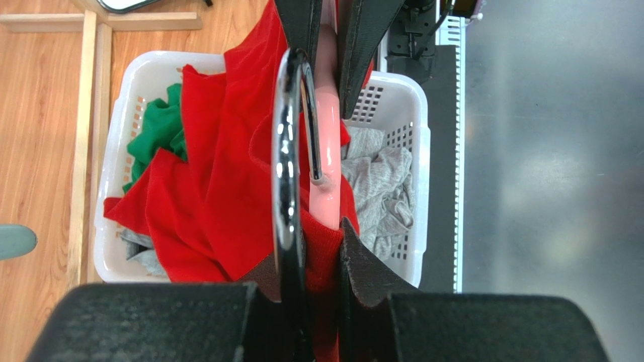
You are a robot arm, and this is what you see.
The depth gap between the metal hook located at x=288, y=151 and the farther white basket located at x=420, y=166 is 29.7 centimeters.
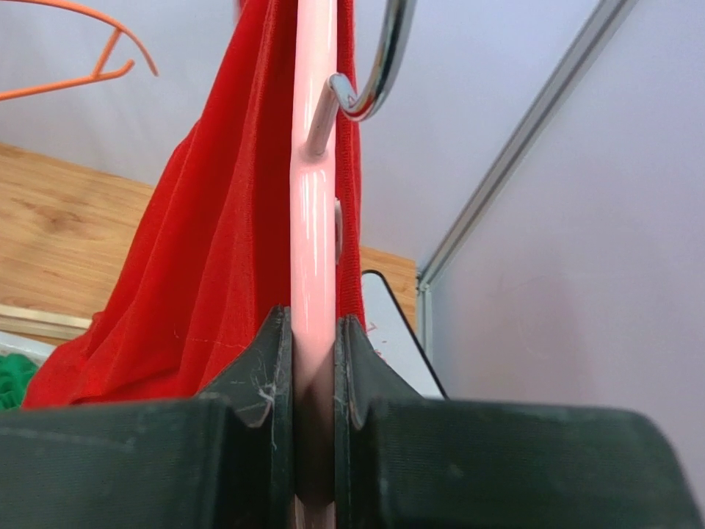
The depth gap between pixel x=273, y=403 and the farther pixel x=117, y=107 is 72.3 centimeters.
